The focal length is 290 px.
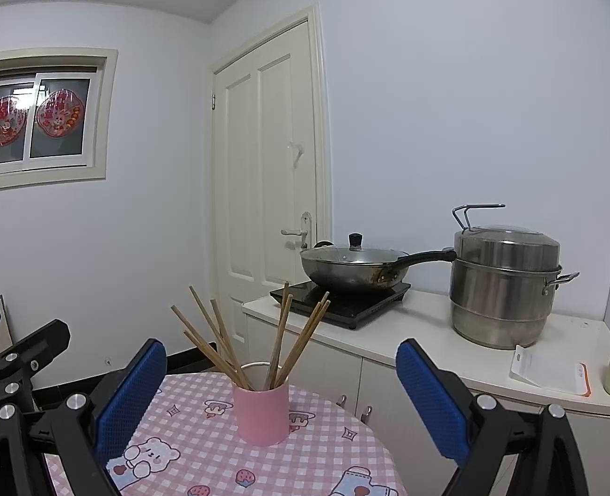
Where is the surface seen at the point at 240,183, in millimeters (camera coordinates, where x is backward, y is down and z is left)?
(-1578, -367, 357)

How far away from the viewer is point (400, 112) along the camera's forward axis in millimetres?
924

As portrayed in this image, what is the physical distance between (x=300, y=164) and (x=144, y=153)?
38.70 inches

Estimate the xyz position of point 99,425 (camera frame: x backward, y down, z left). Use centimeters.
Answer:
(-5.6, 5.1, 5.8)

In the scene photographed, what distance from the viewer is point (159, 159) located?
5.129 feet

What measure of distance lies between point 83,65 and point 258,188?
1442mm

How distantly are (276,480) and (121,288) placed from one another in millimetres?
1557

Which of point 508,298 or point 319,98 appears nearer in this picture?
point 508,298

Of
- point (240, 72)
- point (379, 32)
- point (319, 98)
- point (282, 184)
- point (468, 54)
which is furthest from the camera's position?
point (240, 72)

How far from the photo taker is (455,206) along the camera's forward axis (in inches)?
33.16

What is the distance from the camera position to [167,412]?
0.404 meters

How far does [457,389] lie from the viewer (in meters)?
0.081

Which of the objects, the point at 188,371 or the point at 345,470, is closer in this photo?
the point at 345,470

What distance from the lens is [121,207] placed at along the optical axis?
1.422m

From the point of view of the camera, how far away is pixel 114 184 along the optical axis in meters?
1.375

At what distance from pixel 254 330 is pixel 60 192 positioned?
4.422 feet

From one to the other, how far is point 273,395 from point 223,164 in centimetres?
156.8

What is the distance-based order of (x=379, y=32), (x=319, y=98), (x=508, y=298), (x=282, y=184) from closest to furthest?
1. (x=508, y=298)
2. (x=379, y=32)
3. (x=319, y=98)
4. (x=282, y=184)

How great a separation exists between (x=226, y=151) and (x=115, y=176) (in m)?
0.684

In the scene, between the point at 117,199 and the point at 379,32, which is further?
the point at 117,199

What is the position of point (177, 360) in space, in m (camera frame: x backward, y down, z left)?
(-1.714, 0.755, 0.851)

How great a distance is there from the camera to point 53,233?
3.684ft

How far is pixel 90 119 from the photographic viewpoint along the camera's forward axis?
125.8 centimetres
